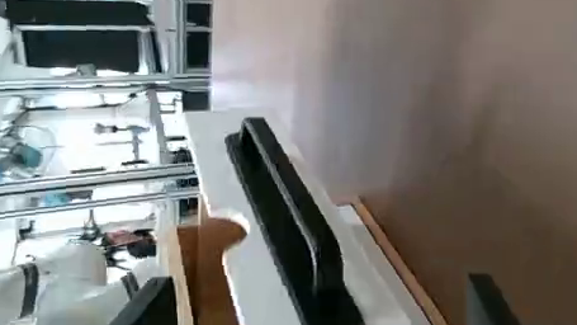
Operator: Estimate how far the black handle sits to the left or right of the gripper tips. Give it in mm. Roughly is fine. Return JSON. Use signs: + is right.
Robot: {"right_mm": -24}
Operator: how far ahead of the gripper tips is the black handle along its axis
Give it in mm. Roughly is fine. Return JSON.
Robot: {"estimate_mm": 117}
